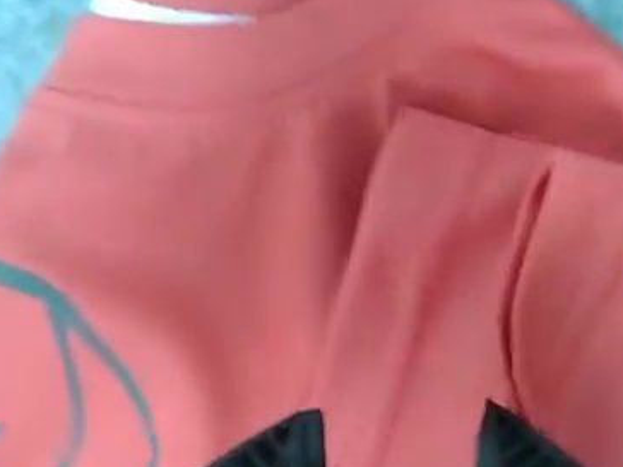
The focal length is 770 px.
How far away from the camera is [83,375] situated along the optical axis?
0.176m

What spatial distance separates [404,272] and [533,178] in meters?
0.031

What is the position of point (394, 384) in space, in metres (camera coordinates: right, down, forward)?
(0.017, 0.030, 0.153)

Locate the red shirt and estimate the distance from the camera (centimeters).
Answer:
(202, 228), 16.9 centimeters

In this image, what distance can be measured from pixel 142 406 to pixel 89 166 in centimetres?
5.4

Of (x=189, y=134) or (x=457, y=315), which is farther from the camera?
(x=189, y=134)

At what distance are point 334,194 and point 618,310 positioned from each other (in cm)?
6.1

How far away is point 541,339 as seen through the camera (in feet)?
0.472

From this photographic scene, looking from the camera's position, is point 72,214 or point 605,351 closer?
point 605,351

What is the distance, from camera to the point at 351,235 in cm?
16.1

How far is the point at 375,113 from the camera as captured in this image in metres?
0.160

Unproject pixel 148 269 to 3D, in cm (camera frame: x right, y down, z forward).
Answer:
(-3.5, 0.8, 17.1)

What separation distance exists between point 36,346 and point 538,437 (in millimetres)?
116

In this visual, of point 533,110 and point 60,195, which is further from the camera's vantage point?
point 60,195

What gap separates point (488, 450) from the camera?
117mm

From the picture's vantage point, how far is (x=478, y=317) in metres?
0.148

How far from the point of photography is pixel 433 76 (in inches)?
6.16

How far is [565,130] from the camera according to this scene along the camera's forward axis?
0.485 feet
